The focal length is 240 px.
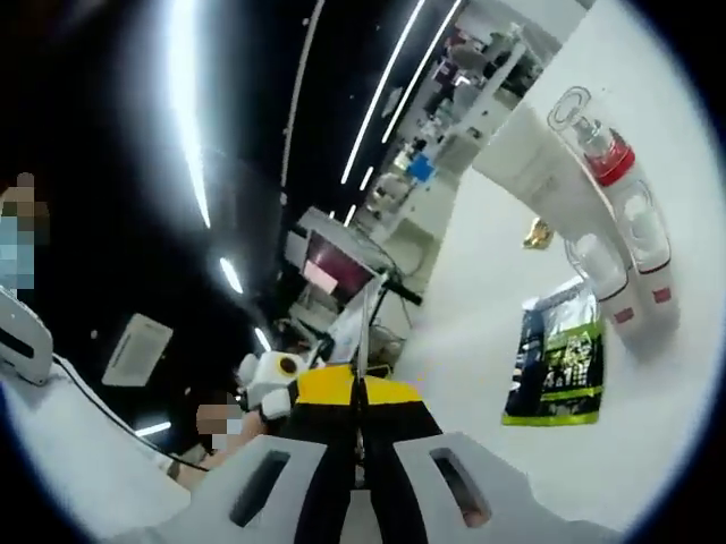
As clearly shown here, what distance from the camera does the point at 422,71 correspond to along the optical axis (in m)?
3.369

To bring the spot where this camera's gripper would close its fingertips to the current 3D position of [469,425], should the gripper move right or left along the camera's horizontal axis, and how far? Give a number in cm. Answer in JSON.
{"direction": "right", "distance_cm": 12.3}

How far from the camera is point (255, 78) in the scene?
1730 millimetres

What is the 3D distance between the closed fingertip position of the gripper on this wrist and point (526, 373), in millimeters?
190

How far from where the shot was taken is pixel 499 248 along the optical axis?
40.5 centimetres

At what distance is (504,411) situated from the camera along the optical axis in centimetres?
19.3

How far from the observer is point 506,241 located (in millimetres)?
393

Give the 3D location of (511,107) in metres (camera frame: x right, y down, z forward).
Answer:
(1.380, -1.511, 1.468)

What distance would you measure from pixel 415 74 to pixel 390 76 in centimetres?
51.5

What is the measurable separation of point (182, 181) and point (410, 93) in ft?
14.595

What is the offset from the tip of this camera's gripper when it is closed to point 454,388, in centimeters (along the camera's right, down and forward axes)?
(13.0, 11.6, 18.2)

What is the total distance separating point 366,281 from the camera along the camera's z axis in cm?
69.6

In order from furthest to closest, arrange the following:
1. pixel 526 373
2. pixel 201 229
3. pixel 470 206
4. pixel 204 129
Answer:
1. pixel 201 229
2. pixel 204 129
3. pixel 470 206
4. pixel 526 373

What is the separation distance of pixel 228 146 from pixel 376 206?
3297mm

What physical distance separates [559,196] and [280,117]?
323.5cm

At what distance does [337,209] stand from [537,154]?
539.1 cm

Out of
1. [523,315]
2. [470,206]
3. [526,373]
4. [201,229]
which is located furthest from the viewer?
[201,229]

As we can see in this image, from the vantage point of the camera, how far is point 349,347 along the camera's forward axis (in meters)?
0.593

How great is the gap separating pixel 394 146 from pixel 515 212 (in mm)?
5049

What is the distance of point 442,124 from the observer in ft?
12.835

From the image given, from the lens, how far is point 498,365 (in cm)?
25.1

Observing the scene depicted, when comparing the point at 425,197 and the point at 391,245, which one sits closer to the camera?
the point at 425,197

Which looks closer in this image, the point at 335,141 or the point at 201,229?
the point at 201,229

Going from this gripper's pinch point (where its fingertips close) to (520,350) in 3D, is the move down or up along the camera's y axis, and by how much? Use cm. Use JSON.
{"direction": "down", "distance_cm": 3.6}

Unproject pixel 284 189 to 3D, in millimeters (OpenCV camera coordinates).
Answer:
(-168, -186, 498)

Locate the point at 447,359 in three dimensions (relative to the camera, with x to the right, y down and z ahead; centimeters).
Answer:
(15.3, 15.1, 37.8)

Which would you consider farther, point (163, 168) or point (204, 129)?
point (204, 129)
